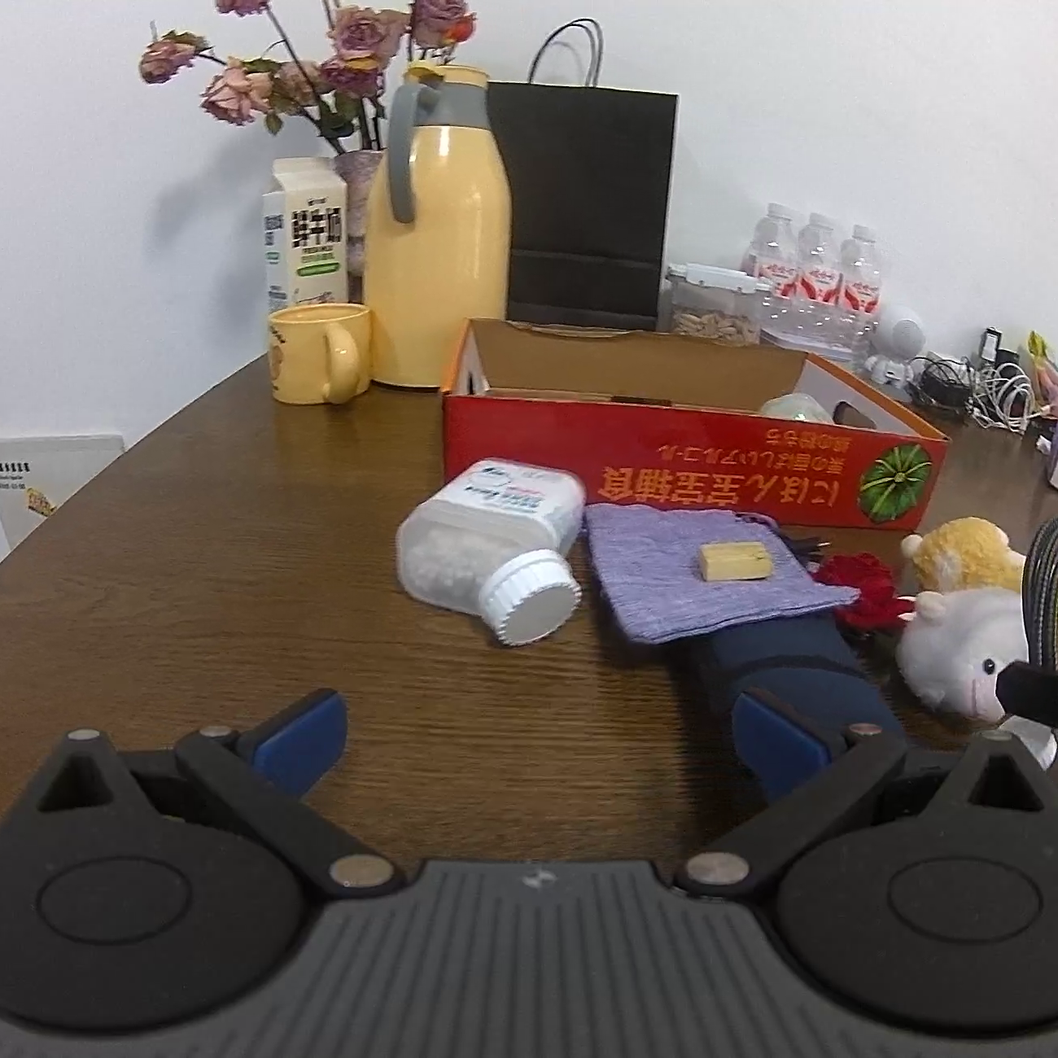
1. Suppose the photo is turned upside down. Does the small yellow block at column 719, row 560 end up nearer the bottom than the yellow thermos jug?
no
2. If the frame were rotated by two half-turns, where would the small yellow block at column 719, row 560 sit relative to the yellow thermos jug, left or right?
right
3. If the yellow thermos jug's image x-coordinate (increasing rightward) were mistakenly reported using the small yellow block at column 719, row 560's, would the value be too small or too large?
too large
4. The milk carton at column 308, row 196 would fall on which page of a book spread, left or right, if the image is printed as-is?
left
